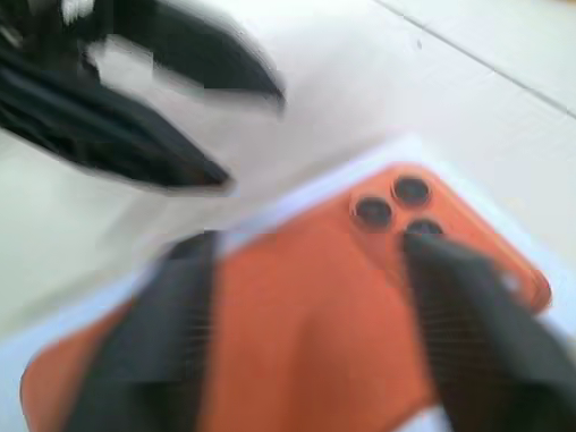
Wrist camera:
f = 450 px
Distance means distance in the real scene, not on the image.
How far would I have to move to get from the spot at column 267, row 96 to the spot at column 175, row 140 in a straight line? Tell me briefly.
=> Roughly 2.1 in.
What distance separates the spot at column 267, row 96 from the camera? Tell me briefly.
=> Depth: 6.5 in.
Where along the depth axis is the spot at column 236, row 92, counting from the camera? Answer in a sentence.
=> I'd say 6.6 in.
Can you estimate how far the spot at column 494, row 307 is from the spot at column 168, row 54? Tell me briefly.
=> Roughly 5.8 in.
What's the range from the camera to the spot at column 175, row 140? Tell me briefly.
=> Around 4.9 in.
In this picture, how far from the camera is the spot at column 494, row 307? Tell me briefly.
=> Somewhere near 2.8 in.
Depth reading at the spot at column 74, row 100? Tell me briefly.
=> 4.8 in from the camera.
